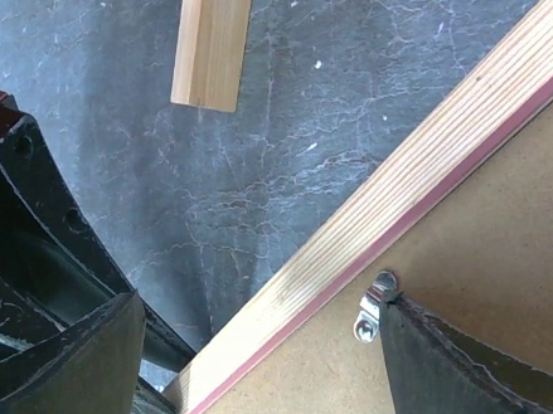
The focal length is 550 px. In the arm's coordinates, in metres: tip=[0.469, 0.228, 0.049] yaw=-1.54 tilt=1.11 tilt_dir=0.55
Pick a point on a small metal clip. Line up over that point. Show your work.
Small metal clip: pixel (368, 322)
Where the gripper would land: (310, 298)
Offset right in the image ≈ 0.014 m
Offset up in the image ≈ -0.007 m
Image right, in the arm's axes = (cos(yaw), sin(yaw)) = (cos(-1.54), sin(-1.54)) = (0.031, -1.000)
Image up, in the arm's axes = (-sin(yaw), cos(yaw)) = (1.000, 0.031)
Move = offset right × image right + offset up × image up = 0.014 × (0.031, -1.000) + (-0.007) × (1.000, 0.031) = (-0.007, -0.014) m
New position = tip + move = (0.469, 0.228) + (-0.007, -0.014) = (0.462, 0.214) m
Distance to move = √((-0.007)² + (-0.014)²) = 0.016 m
Lined up already (within 0.02 m)? 0.016 < 0.02, so yes
